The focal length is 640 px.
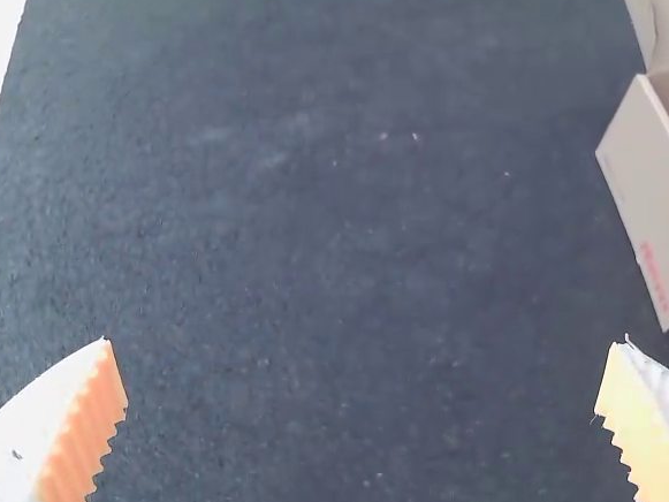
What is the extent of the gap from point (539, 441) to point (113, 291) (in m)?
0.26

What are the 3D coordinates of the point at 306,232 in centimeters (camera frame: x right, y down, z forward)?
(-1.6, -1.1, 36.4)

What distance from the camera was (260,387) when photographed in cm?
32.9

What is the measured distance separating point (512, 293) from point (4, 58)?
0.43 meters

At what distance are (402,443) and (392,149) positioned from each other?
0.579 feet

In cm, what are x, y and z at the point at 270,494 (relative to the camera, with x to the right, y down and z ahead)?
(-3.4, 12.5, 30.6)

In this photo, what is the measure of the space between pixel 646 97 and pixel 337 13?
0.763ft

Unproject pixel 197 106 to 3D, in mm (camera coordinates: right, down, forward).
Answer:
(-92, -96, 404)

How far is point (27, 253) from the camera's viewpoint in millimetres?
364

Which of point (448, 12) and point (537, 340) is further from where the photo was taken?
point (448, 12)

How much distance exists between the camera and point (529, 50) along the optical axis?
1.373 ft

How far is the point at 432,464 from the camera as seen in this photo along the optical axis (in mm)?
310

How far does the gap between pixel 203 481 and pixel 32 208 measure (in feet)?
0.69

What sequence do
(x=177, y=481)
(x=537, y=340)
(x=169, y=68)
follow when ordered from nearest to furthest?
1. (x=177, y=481)
2. (x=537, y=340)
3. (x=169, y=68)

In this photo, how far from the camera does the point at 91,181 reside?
384 mm

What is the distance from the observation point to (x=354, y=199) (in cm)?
37.2

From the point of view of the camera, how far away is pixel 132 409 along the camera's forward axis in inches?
12.80

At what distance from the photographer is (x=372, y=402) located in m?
0.33

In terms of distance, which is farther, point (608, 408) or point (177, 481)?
point (177, 481)

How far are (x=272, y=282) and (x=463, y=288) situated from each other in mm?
106

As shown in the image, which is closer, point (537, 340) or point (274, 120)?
point (537, 340)

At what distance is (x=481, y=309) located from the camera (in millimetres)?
343

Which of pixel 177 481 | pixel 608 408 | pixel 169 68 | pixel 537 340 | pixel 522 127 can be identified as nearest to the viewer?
pixel 608 408
